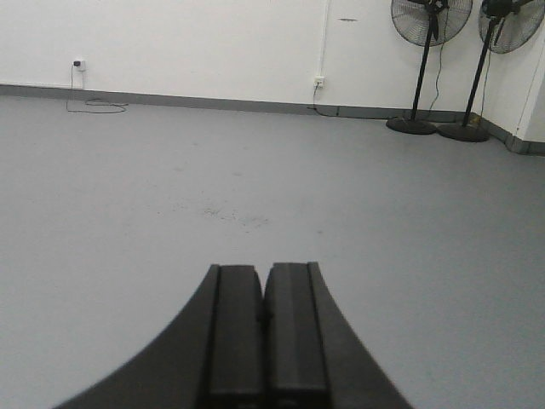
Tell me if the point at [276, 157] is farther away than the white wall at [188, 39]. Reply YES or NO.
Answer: NO.
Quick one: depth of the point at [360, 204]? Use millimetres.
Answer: 2208 mm.
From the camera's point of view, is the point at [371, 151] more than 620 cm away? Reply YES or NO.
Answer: NO.
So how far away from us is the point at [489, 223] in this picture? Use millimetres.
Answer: 2080 mm.
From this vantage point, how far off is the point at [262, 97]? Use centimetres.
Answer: 375.2 cm.
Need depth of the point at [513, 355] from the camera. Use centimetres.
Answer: 131.7 cm.
